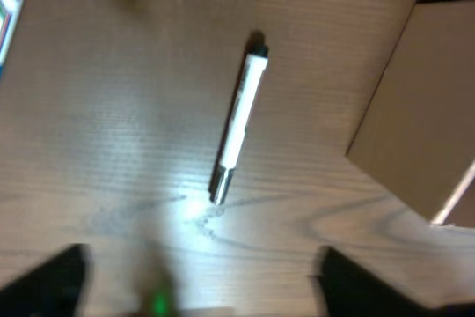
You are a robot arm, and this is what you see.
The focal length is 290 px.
- With x counting up from the image's left edge, would assigning the whiteboard marker at 257,56's x to the blue marker at 3,12 by mistake give an x that is too small or too large?
[A] too large
[B] too small
- [A] too large
- If you nudge a selection box from the whiteboard marker at 257,56 to the blue marker at 3,12 on this image using arrow keys, do you press left or right?
[A] left
[B] right
- [A] left
